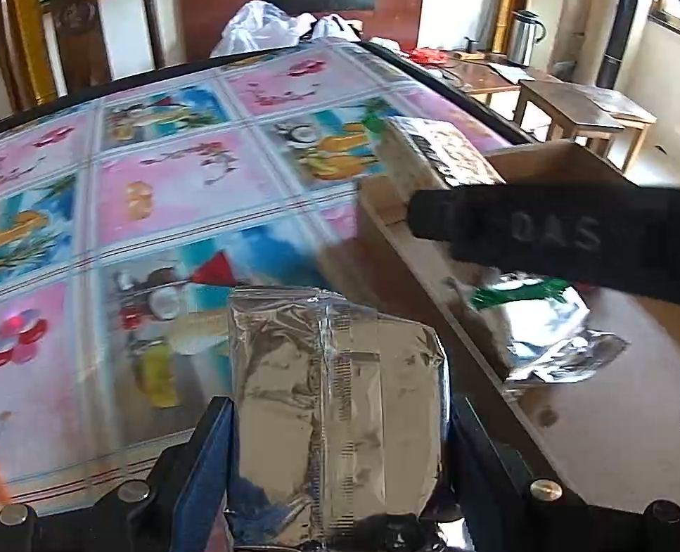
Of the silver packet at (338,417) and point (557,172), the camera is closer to the silver packet at (338,417).
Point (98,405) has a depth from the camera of 17.9 cm.
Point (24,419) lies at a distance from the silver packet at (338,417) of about 17.4 cm.
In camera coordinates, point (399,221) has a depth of 28.4 cm.
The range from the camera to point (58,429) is 16.7 cm.
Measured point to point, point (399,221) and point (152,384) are 18.2 cm apart.
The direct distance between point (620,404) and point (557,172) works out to 20.1 cm.
